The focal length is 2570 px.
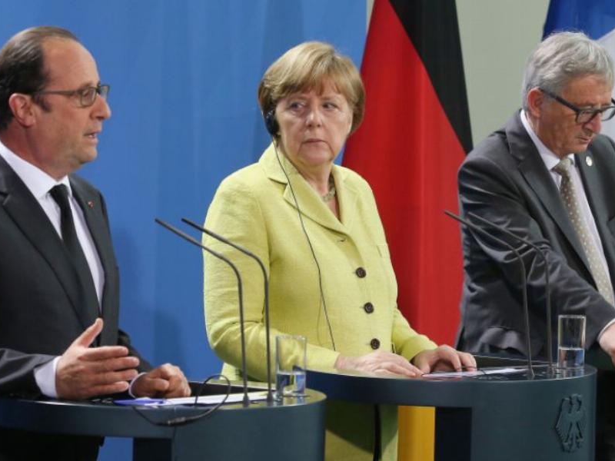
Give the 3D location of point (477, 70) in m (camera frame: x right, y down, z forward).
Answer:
(0.73, -0.69, 10.98)

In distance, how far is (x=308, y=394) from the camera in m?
5.02

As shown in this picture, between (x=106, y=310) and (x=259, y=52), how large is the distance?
3294 millimetres

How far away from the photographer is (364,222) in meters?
6.62

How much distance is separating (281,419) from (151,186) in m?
3.40

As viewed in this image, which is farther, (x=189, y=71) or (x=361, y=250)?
(x=189, y=71)

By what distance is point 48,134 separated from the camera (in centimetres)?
519

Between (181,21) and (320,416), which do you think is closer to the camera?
(320,416)

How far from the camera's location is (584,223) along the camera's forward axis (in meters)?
7.20

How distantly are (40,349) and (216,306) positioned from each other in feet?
3.34

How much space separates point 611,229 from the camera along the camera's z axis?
740 cm

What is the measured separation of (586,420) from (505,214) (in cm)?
128

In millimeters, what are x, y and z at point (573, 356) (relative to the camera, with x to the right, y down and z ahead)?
(612, 290, 5903)

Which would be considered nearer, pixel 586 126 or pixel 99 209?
pixel 99 209

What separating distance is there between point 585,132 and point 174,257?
162cm

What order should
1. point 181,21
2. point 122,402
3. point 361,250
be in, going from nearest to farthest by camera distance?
point 122,402
point 361,250
point 181,21

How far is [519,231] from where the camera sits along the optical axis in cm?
679

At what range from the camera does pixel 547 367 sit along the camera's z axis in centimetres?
586

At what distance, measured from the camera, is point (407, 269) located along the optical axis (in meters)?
8.84

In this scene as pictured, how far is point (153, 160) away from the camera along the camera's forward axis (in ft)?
26.1

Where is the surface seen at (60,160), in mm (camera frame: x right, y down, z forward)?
(-502, -141, 5214)

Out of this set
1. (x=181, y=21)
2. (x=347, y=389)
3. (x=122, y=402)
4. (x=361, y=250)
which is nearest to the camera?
(x=122, y=402)

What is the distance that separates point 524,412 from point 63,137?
1.13 meters
